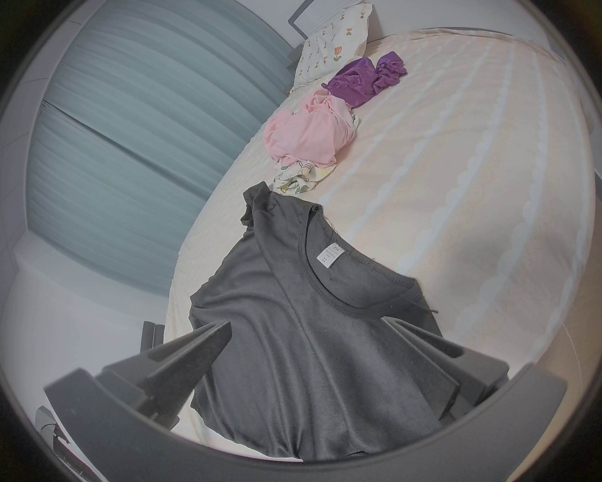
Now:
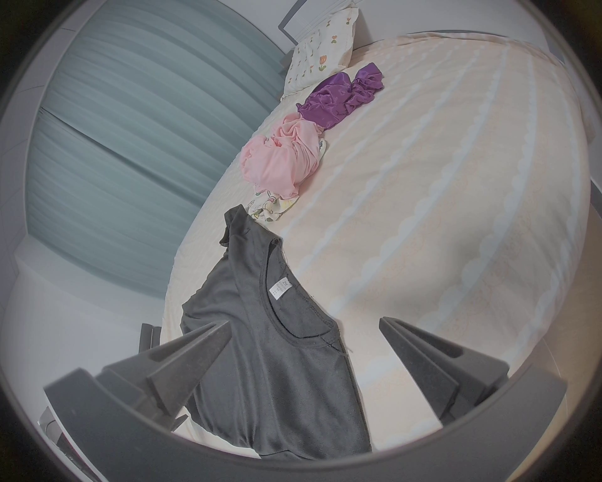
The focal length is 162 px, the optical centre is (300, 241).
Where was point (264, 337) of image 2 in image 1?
[312, 315]
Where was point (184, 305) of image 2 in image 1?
[193, 296]
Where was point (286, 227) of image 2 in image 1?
[326, 194]
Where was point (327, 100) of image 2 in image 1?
[355, 80]
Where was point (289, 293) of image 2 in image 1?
[342, 259]
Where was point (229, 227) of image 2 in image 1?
[250, 204]
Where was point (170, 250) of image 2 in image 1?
[174, 245]
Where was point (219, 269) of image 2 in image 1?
[237, 251]
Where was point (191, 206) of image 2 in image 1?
[196, 200]
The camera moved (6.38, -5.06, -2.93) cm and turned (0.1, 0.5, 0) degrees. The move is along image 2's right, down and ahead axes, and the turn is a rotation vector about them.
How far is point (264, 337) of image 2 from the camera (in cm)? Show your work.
In image 1: (312, 315)
Lens distortion: too large to triangulate
Depth by eye ≈ 20.9 cm
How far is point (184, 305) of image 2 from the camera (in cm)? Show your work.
In image 1: (193, 296)
Lens distortion: too large to triangulate
Depth by eye ≈ 51.1 cm
